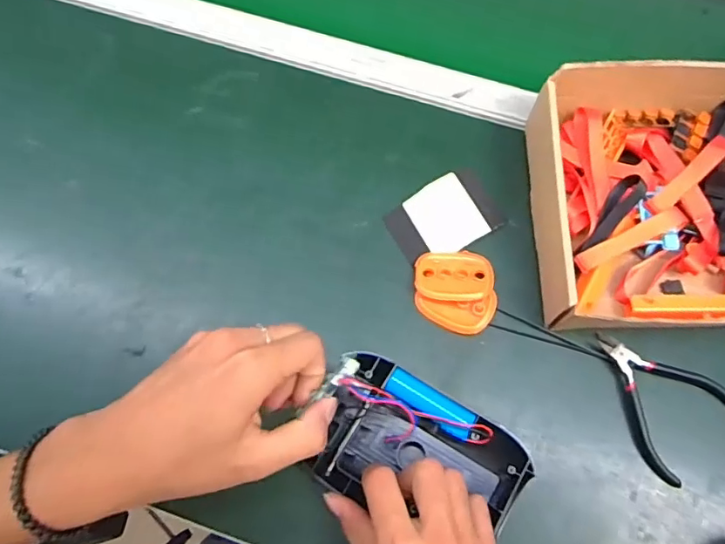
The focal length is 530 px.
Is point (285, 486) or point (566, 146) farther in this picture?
point (566, 146)

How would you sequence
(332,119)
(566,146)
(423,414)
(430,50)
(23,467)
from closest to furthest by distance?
(23,467) → (423,414) → (566,146) → (332,119) → (430,50)

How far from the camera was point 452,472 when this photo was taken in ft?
1.118

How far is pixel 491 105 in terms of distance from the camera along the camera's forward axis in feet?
1.573

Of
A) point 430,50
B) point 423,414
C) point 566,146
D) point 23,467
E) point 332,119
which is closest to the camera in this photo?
point 23,467

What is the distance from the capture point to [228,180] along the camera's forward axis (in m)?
0.480

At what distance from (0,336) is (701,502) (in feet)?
1.853

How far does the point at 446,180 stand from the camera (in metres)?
0.461

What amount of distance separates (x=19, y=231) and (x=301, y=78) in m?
0.285

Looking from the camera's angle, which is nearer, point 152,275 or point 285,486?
point 285,486

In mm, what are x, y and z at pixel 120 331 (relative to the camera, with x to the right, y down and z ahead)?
(-194, 49, 449)

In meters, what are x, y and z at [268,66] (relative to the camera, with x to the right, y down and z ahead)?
(-0.087, -0.197, 0.523)

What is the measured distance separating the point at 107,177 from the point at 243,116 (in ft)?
0.426

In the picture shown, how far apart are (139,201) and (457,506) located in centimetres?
36.2

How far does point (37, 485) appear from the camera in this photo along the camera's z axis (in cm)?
28.4

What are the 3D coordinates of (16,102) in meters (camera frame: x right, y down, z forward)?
(-0.318, -0.157, 0.527)

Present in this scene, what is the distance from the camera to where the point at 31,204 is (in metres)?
0.498

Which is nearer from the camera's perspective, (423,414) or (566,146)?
(423,414)

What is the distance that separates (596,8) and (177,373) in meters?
0.786

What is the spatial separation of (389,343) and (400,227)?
0.100 meters

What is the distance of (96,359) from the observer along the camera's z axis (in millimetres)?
447

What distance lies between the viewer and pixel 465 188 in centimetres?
45.7

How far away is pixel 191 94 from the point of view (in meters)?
0.513
